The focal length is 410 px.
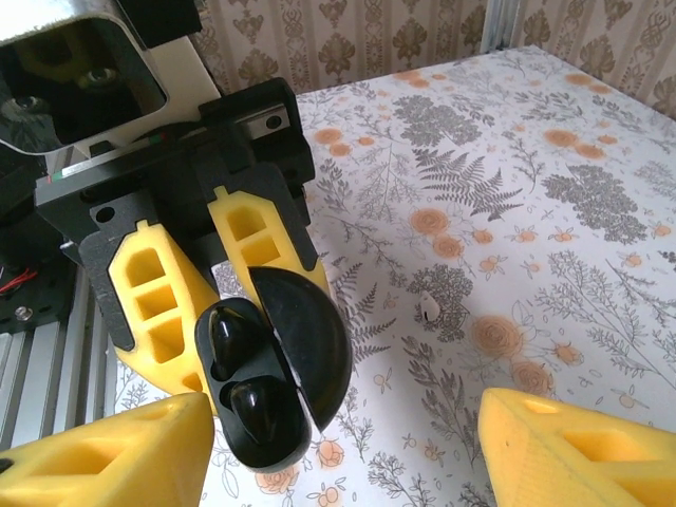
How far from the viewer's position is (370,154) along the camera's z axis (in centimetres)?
53.4

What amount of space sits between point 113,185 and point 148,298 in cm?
4.1

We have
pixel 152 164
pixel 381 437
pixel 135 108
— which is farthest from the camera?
pixel 381 437

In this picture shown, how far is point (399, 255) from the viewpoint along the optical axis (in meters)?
0.410

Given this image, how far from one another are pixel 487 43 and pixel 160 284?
864 millimetres

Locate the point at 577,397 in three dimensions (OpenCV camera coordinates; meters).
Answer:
(0.173, 0.106, 0.299)

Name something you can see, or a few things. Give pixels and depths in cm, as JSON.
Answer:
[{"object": "black case", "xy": [228, 423], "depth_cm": 10.3}]

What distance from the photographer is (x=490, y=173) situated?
19.22 inches

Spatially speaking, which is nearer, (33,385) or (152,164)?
(152,164)

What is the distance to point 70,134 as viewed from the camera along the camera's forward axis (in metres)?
0.106

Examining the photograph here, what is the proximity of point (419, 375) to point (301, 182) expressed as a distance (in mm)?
208

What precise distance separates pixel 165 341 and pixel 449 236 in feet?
1.126

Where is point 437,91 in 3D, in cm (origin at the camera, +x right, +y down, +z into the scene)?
(15.1, -25.2, 64.0)

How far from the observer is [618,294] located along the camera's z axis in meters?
0.358

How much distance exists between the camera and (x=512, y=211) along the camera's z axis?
0.440m

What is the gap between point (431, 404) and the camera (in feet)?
1.001

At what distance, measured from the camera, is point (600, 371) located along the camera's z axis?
312 mm

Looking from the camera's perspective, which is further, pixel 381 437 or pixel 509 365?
pixel 509 365
